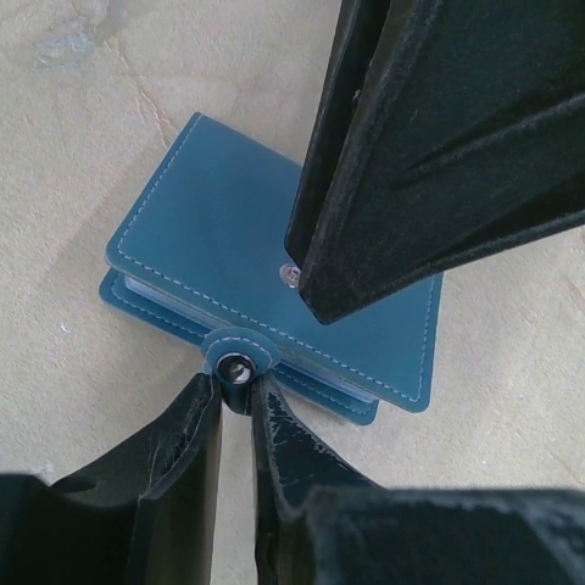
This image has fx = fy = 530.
How much approach distance remains between the fingertips and the teal card holder at (x=227, y=233)? A rough figure will do.
0.04 m
